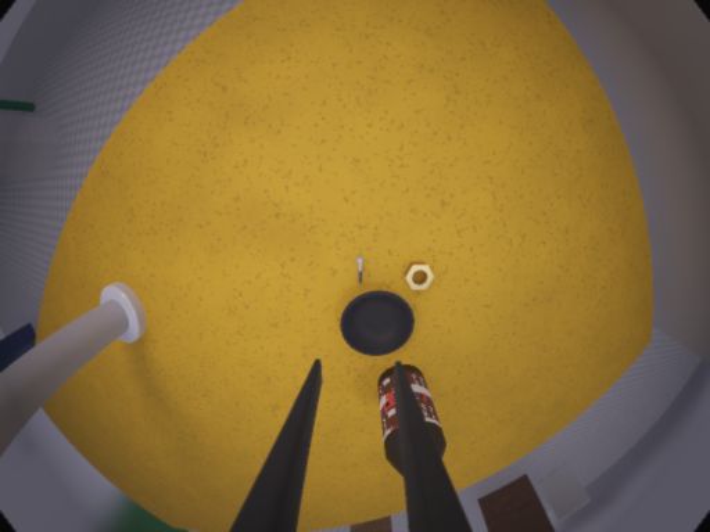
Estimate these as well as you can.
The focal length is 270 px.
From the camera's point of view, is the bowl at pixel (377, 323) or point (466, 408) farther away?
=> point (466, 408)
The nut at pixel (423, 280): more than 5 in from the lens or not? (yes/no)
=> Yes
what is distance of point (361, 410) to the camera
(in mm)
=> 328
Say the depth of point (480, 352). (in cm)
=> 30.5
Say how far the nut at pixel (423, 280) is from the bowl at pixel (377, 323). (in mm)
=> 68
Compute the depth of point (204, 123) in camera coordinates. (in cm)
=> 23.2
